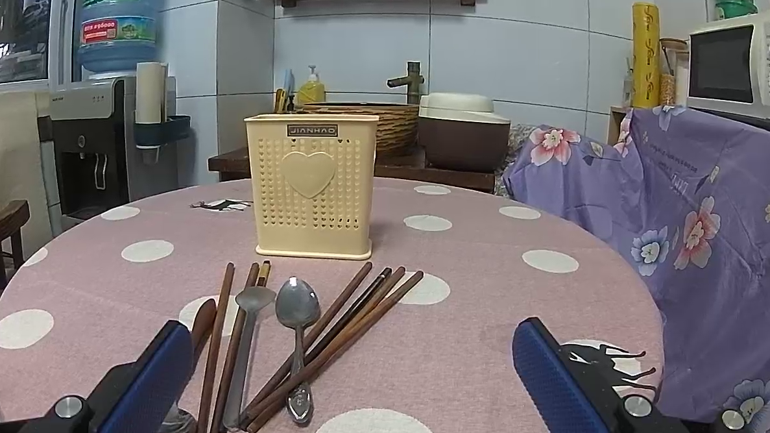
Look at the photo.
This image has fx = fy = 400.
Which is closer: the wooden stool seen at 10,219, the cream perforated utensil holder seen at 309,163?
the cream perforated utensil holder

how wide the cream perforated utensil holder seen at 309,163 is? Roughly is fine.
13 cm

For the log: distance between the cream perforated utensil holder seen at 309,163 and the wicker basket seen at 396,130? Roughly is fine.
69 cm

